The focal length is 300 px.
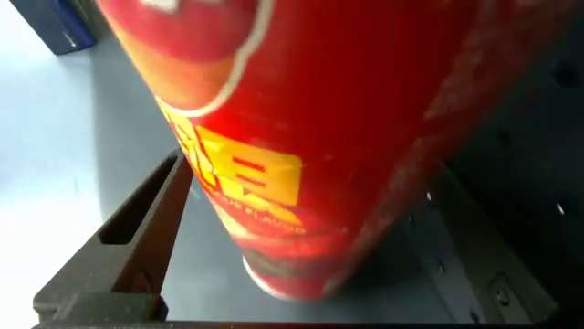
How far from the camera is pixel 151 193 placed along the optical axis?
3.69 inches

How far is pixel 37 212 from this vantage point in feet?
0.612

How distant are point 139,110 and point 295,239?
20.0 cm

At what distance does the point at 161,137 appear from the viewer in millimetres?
218

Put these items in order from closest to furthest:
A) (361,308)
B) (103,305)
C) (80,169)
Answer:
(103,305) < (361,308) < (80,169)

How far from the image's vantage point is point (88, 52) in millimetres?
265

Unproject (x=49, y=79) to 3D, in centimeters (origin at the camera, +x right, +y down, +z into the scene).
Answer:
(-20.1, -7.0, 24.7)

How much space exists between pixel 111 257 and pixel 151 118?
177 mm

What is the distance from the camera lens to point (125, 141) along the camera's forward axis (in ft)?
0.708

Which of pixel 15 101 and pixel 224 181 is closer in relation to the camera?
pixel 224 181

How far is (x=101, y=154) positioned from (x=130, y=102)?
0.050m

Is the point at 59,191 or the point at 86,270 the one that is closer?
the point at 86,270

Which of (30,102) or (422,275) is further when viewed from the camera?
(30,102)

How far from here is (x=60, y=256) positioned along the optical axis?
173 millimetres

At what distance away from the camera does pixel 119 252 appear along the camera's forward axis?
2.86 inches

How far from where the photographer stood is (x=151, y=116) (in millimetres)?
228

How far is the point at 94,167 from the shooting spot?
0.670 ft

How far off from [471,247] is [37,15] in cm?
31.3

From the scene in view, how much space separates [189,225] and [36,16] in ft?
0.666

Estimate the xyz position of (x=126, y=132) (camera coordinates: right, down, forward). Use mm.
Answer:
(-121, -23, 220)

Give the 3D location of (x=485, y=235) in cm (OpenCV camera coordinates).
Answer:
(5.5, 2.0, 8.2)

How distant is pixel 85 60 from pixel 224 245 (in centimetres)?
21.4

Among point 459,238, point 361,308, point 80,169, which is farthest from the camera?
point 80,169
